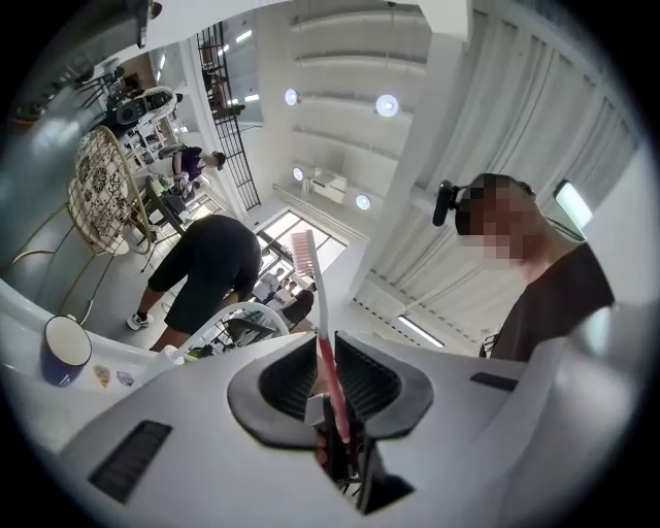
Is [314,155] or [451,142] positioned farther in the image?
[314,155]

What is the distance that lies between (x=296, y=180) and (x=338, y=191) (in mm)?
2284

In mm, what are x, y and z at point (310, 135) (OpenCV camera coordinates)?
(-563, -4251, 4510)

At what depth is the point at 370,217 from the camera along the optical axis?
5287 millimetres

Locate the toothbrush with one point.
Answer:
(329, 361)

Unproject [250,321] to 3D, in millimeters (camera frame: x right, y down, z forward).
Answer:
(-689, 557, 1250)

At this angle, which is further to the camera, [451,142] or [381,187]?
[381,187]

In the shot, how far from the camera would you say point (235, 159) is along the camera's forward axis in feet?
13.68

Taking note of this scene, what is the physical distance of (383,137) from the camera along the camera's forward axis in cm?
335.3

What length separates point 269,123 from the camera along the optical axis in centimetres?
404.8

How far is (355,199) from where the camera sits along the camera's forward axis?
5.18 meters

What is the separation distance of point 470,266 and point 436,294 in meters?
0.89

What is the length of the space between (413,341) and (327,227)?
4.88 metres

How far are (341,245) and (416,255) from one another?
357.4 centimetres

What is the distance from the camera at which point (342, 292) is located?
4.68 m

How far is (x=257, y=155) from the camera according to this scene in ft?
15.24

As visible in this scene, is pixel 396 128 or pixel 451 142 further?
pixel 396 128

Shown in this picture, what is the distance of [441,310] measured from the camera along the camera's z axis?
2.47 meters
